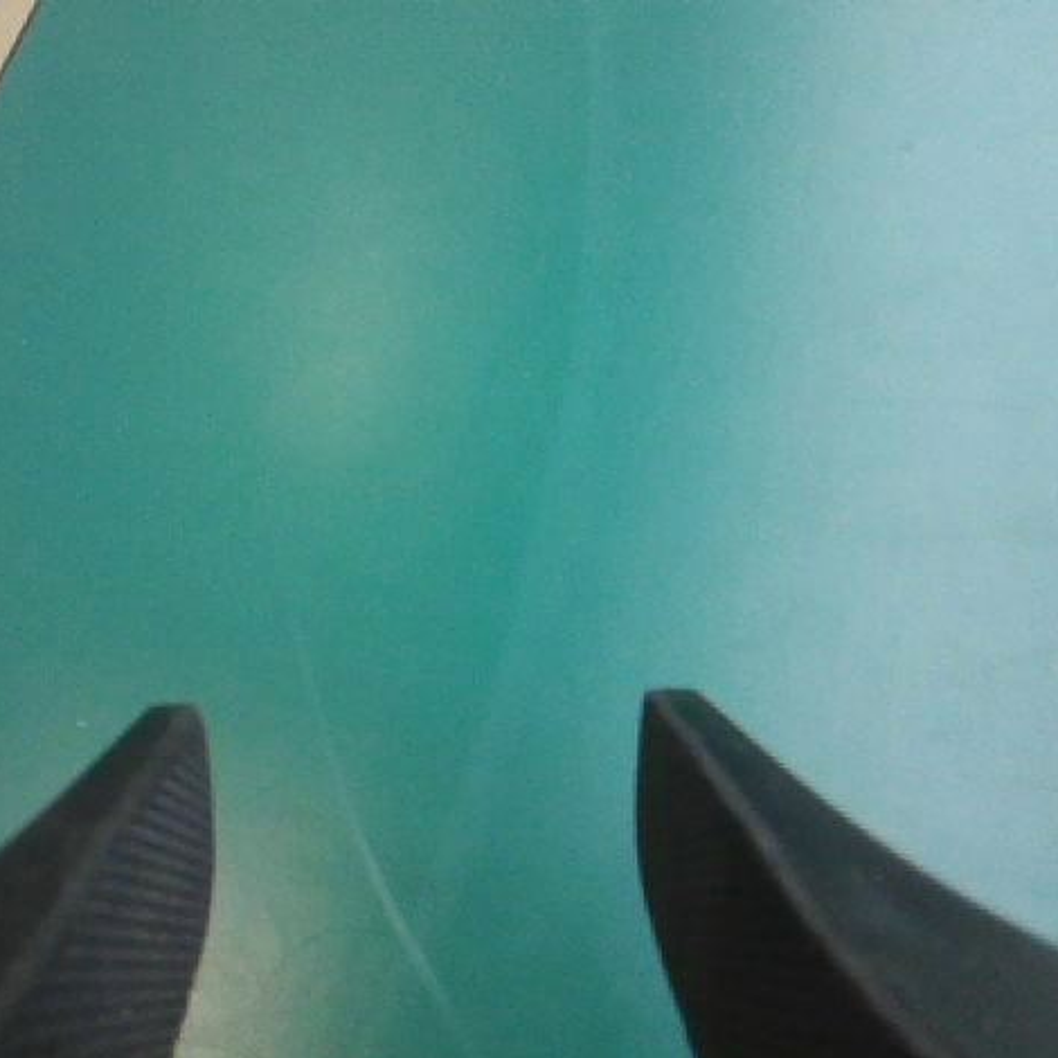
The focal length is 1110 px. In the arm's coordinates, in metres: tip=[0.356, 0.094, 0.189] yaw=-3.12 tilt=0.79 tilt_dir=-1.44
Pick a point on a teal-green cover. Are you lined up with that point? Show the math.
Teal-green cover: pixel (647, 338)
Spot straight below the gripper: (486, 871)
Error right in the picture ≈ 0.045 m
Error up in the picture ≈ 0.118 m
Picture right, in the arm's axes = (cos(yaw), sin(yaw)) = (cos(-3.12), sin(-3.12)) = (-1.000, -0.022)
Picture up, in the arm's axes = (-sin(yaw), cos(yaw)) = (0.022, -1.000)
Move = error right × picture right + error up × picture up = 0.045 × (-1.000, -0.022) + 0.118 × (0.022, -1.000) = (-0.042, -0.119) m
Goal = tip + move = (0.356, 0.094) + (-0.042, -0.119) = (0.314, -0.025) m
Distance to move = √((-0.042)² + (-0.119)²) = 0.126 m
Lined up (within 0.02 m)? 0.126 ≥ 0.02, so no
